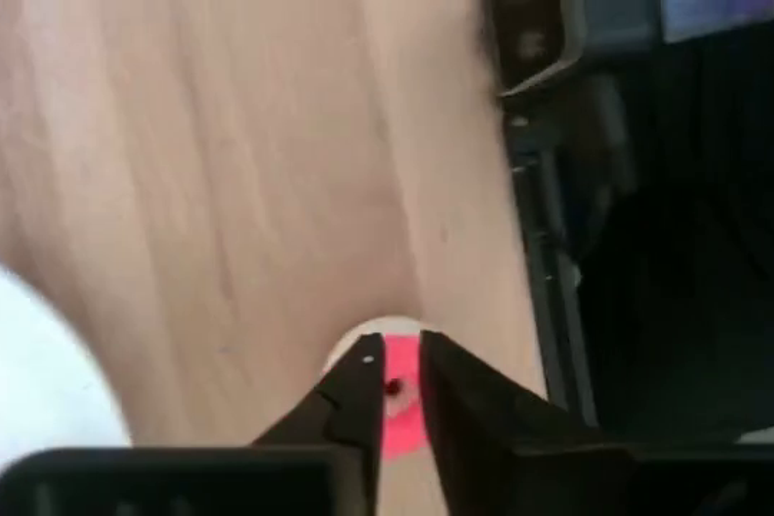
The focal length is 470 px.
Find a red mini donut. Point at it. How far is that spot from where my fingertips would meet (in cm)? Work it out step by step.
Where the fingertips would meet: pixel (398, 344), depth ≈ 11.0 cm
Red mini donut: pixel (396, 413), depth ≈ 17.1 cm
Ahead = object depth - fingertip depth = 17.1 - 11.0 = 6.1 cm
Right of the fingertips ≈ 0.5 cm
Down from the fingertips ≈ 3.6 cm
Distance = √(ahead² + right² + down²) = √(6.1² + 0.5² + 3.6²) = 7.1 cm
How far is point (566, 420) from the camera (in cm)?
6.5
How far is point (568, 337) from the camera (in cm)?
19.9
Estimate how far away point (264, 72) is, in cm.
17.0
